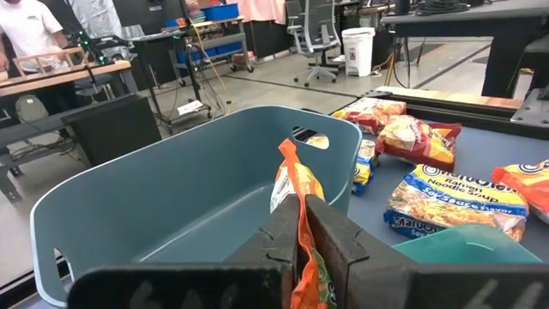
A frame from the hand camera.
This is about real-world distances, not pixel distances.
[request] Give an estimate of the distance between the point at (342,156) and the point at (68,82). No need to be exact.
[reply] 292 centimetres.
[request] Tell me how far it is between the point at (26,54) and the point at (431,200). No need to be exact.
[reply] 320 centimetres.
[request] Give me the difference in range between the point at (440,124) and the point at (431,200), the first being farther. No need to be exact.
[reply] 15 centimetres.
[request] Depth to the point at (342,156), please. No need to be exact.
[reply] 30 centimetres.
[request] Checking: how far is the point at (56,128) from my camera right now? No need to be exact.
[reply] 222 centimetres.
